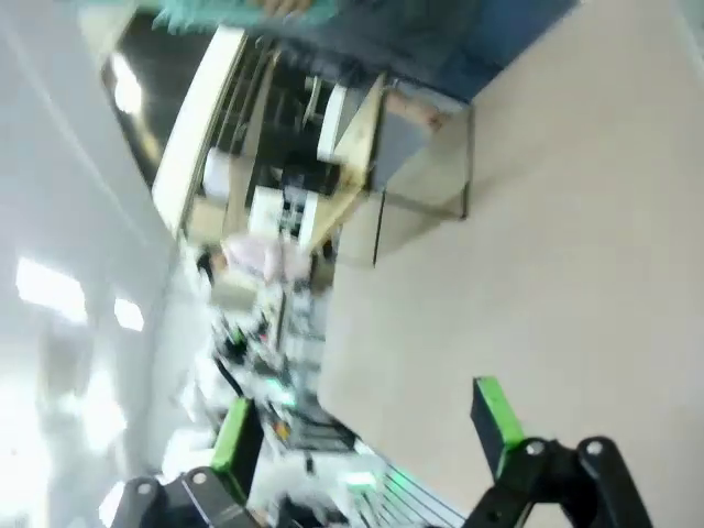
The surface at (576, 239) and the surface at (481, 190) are 290 mm apart.
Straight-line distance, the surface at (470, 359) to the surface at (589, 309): 255 mm.
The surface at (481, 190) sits 656 mm from the camera.
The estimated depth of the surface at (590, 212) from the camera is 370 mm.
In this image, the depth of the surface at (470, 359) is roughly 578 mm.
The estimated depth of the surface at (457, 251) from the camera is 715 mm.
